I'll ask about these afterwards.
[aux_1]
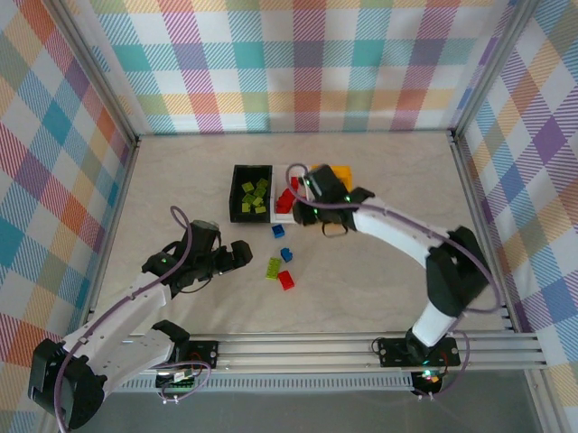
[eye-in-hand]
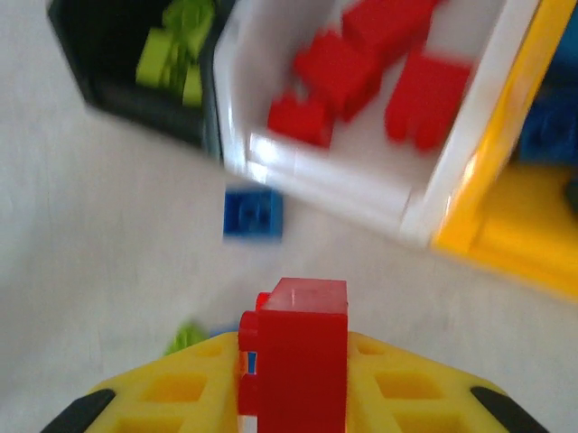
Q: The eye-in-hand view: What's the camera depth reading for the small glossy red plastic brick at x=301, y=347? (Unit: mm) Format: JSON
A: {"value_mm": 75}
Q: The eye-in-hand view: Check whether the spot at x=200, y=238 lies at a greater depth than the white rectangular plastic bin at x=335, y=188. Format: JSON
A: {"value": true}
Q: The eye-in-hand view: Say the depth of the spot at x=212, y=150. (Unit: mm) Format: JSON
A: {"value_mm": 208}
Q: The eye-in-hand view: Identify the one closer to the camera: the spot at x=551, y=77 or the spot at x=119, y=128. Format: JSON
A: {"value": "spot at x=551, y=77"}
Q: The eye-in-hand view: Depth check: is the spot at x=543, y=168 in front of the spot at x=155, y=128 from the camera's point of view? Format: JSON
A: {"value": true}
